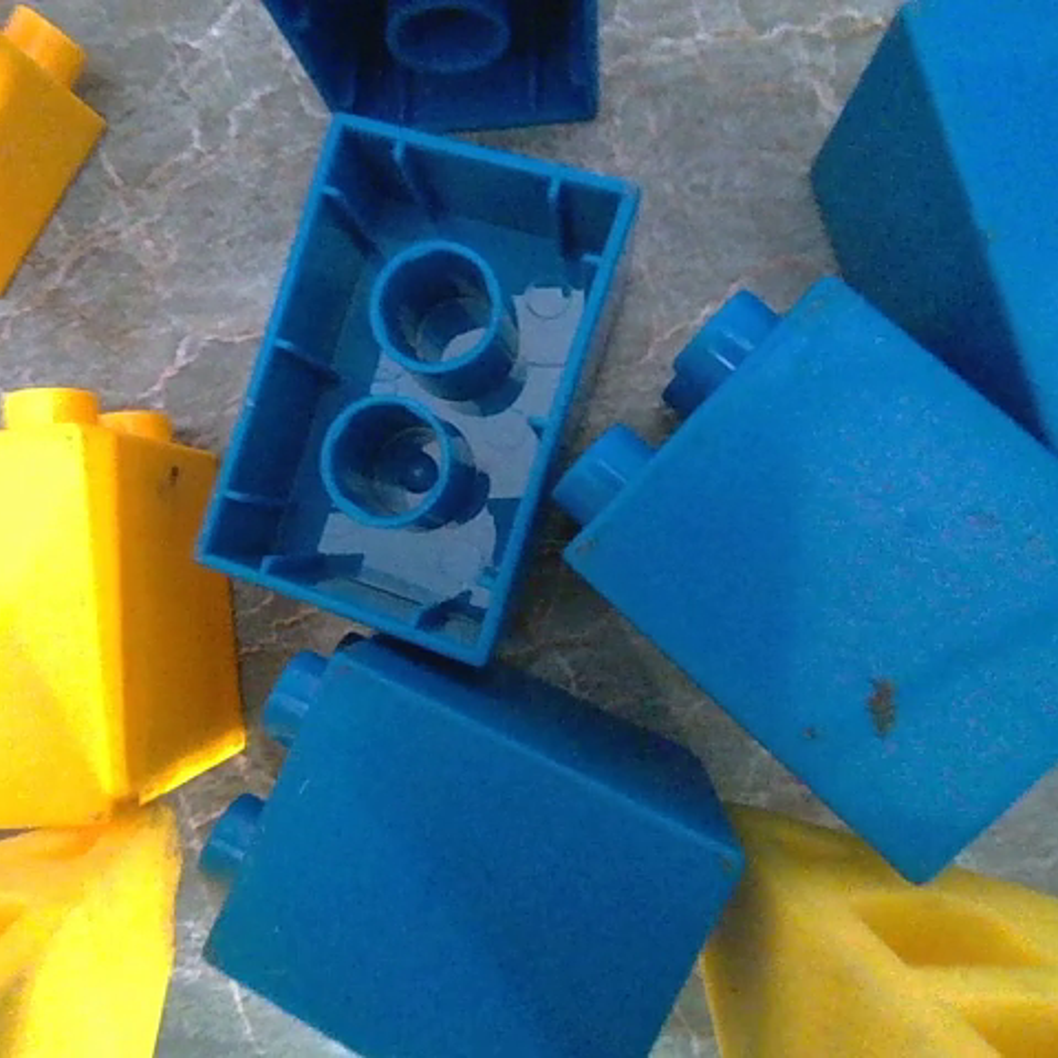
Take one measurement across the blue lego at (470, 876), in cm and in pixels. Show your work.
Physical span ≈ 3.8 cm
Edge pixels: (274, 788), (688, 975)
Span in pixels = √((688 − 274)² + (975 − 788)²) = 454 px
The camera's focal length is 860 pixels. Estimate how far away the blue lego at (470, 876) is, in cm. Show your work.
Depth = focal length × physical span / span in pixels = 860 × 3.8 / 454 = 7.2 cm
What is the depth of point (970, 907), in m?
0.069
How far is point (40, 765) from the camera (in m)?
0.081
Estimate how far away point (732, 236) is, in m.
0.100
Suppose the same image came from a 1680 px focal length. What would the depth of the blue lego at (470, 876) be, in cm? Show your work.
Depth = focal length × physical span / span in pixels = 1680 × 3.8 / 454 = 14.1 cm
